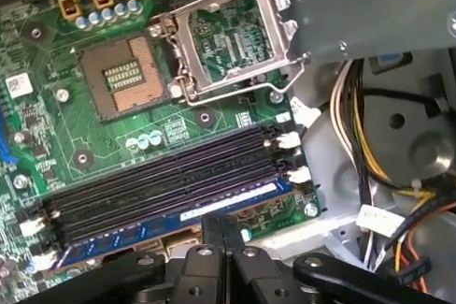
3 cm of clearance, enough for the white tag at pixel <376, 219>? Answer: Yes.
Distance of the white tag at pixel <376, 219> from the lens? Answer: Roughly 20.3 cm.
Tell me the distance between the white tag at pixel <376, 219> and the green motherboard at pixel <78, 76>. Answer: Roughly 18.4 cm.
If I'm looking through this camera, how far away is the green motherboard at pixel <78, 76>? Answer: Roughly 21.0 cm.
